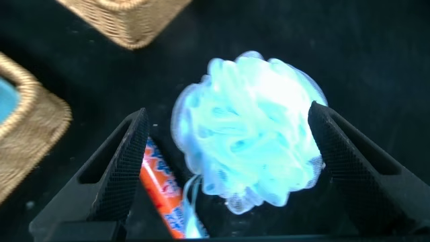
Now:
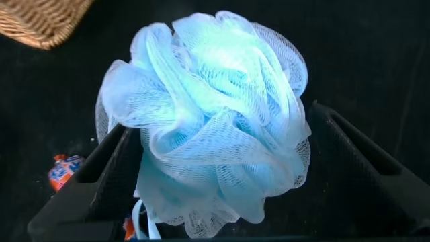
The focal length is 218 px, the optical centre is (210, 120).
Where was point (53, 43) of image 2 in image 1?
[138, 46]
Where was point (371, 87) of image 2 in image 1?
[367, 128]
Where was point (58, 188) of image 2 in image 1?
hidden
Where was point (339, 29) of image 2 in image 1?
[349, 80]
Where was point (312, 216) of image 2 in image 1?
[313, 214]
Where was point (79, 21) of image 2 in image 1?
[158, 33]
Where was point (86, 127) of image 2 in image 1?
[153, 114]
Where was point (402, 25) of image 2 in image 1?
[394, 86]
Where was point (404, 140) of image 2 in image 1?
hidden
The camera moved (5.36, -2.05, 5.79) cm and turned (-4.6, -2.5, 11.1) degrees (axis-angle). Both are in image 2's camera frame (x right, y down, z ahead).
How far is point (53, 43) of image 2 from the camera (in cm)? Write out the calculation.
In image 1: (138, 46)
Lens distortion: small
Without the rotation = (138, 46) rotated by (4.6, 2.5, -11.1) degrees = (132, 42)
Parallax in x = 132 - 53 = 79 px
Pixels from centre = 132 - 210 = -78 px
Depth = (focal length * move right - pixels from centre * move ahead) / parallax = (218 * 5.36 - (-78) * 5.79) / 79 = (1168.48 - (-451.62)) / 79 = 1620.1 / 79 = 20.5 cm
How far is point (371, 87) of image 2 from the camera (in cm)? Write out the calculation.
In image 1: (367, 128)
Lens distortion: small
Without the rotation = (367, 128) rotated by (4.6, 2.5, -11.1) degrees = (380, 78)
Parallax in x = 380 - 371 = 9 px, too small to triangulate
Estimated depth: about 21.2 cm
